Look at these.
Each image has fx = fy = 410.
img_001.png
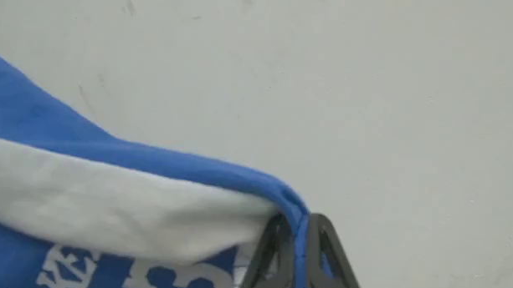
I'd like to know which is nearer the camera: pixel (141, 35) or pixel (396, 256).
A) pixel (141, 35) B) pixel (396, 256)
B) pixel (396, 256)

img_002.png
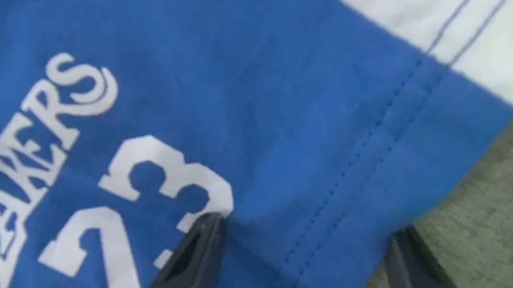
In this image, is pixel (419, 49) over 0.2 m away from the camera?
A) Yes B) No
B) No

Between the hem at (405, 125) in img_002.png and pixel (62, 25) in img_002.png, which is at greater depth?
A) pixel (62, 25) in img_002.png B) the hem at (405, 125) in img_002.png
A) pixel (62, 25) in img_002.png

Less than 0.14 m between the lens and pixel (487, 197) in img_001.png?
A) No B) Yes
A) No

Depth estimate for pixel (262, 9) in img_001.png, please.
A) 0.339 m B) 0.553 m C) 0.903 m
A) 0.339 m

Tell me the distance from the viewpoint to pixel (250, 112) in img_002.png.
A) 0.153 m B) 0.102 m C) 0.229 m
B) 0.102 m

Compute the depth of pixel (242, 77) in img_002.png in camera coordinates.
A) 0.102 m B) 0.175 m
A) 0.102 m

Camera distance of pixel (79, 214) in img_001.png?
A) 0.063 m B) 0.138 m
B) 0.138 m

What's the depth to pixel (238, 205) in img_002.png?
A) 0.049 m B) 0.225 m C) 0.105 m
C) 0.105 m

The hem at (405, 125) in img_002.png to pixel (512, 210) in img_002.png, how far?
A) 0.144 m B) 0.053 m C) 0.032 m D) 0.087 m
C) 0.032 m

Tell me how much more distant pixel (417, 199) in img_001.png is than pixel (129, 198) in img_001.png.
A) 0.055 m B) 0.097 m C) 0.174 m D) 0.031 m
C) 0.174 m

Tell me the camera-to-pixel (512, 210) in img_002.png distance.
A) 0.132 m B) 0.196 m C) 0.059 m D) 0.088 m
D) 0.088 m

